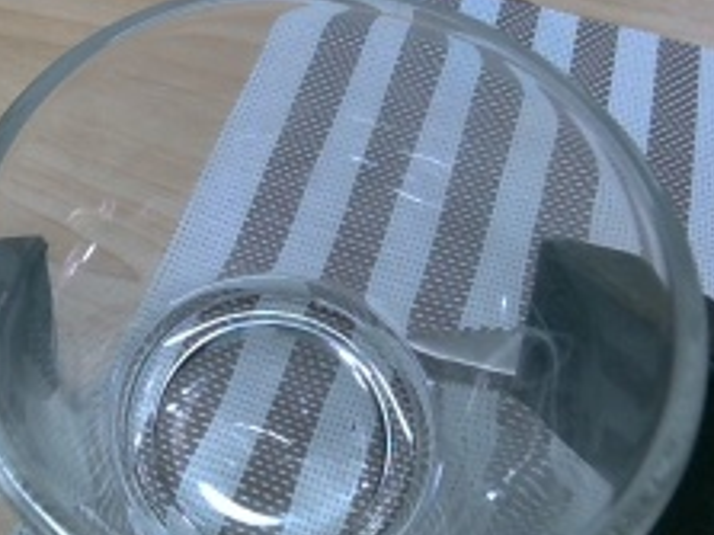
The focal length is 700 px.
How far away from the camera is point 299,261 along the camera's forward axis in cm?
14.6

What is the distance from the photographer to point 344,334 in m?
0.148

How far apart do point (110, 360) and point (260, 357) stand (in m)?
0.032

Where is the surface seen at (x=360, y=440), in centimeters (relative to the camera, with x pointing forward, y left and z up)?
(13.4, 0.0, -3.2)

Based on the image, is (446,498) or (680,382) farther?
(446,498)

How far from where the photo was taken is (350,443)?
5.25 inches

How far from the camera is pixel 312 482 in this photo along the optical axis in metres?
0.127

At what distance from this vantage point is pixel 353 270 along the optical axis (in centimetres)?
14.6

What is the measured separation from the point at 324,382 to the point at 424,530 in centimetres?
3.4

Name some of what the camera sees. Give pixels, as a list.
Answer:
- striped placemat (545,123)
- held glass (305,171)

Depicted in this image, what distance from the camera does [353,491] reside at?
127 mm

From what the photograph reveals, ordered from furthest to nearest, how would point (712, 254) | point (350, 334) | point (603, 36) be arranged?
point (603, 36) > point (712, 254) > point (350, 334)

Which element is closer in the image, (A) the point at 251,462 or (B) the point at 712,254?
(A) the point at 251,462

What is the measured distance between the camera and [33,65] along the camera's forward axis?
0.176 meters

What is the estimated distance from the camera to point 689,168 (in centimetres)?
19.3

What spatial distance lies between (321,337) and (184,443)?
0.119 ft

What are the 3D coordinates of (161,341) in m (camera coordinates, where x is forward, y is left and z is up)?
(0.136, 0.039, -0.015)

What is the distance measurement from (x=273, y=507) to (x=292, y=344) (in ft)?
0.114
